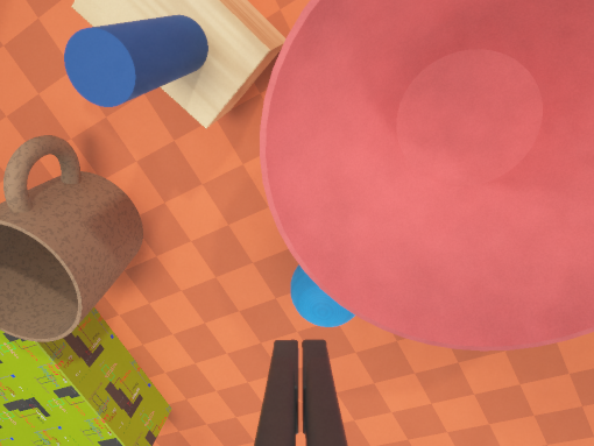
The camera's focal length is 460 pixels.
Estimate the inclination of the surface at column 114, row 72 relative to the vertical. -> 90°.
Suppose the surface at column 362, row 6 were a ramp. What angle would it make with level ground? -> 53°.
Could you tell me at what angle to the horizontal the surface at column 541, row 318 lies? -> 60°.
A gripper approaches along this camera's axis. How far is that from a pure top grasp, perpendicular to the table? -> 29°.
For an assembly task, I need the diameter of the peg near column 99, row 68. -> 0.9 inches.
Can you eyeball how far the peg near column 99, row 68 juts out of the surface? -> 2.5 inches.
